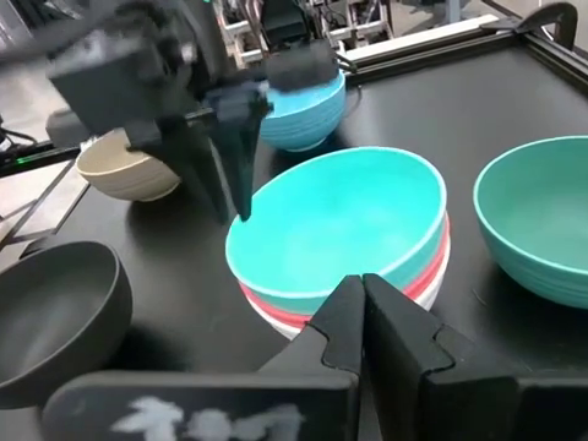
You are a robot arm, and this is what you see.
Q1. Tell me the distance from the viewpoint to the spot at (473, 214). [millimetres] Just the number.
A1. 377

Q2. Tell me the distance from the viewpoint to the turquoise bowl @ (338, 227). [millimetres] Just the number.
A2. 336

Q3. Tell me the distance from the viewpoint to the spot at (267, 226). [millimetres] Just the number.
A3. 324

